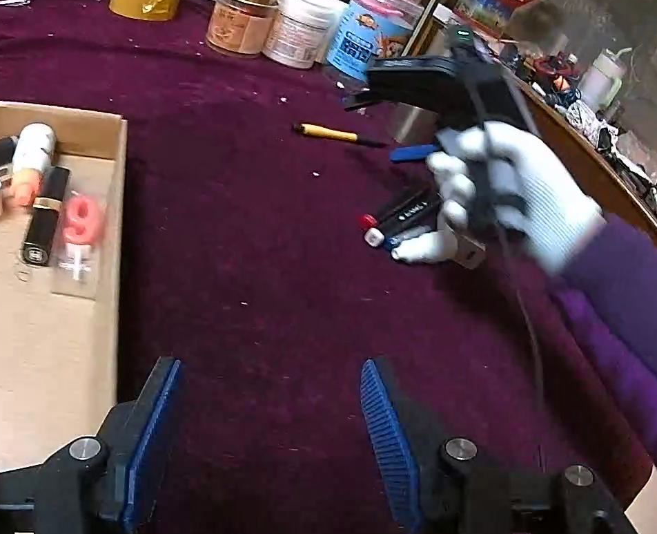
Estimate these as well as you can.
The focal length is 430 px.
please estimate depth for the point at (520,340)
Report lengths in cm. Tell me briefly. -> 35.6 cm or so.
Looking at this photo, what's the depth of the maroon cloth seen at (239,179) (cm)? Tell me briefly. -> Roughly 32.5 cm.
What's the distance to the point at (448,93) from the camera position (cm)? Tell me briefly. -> About 29.5 cm from the camera.
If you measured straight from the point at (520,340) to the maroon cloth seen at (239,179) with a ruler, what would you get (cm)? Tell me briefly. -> About 28.3 cm apart.
